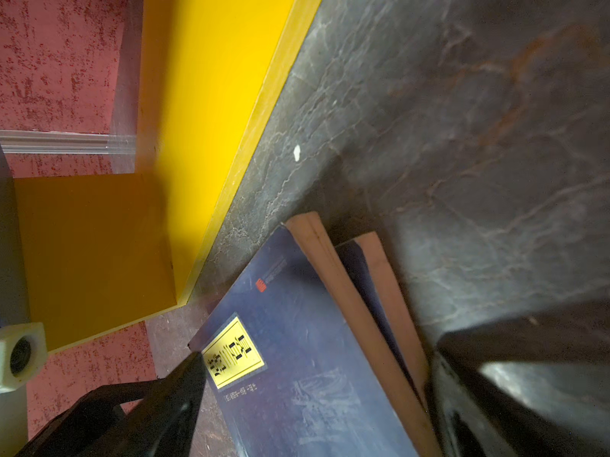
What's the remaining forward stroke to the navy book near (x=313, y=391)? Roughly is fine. 0.01 m
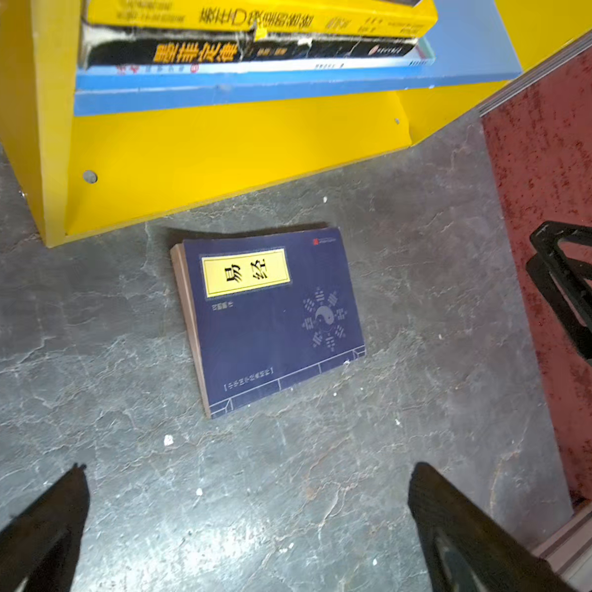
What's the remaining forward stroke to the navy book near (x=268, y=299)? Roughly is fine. 0.21 m
